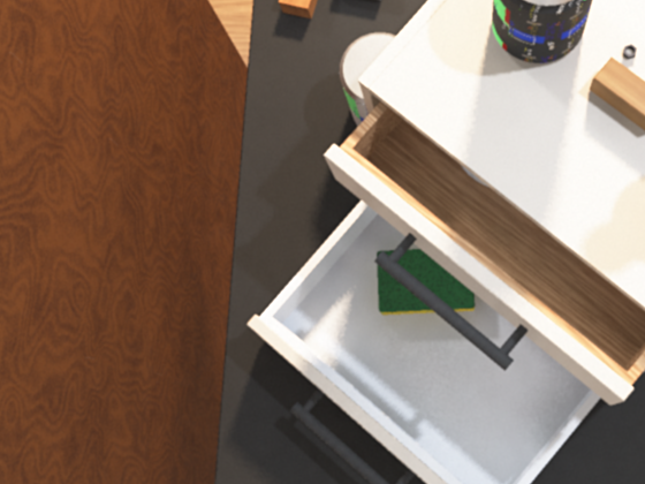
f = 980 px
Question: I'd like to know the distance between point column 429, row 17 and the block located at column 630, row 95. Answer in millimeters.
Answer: 167 mm

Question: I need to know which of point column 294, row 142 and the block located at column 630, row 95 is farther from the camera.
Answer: point column 294, row 142

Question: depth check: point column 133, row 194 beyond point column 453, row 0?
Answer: yes

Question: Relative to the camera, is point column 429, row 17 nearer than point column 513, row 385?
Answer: yes

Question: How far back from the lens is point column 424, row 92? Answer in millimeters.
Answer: 747 mm

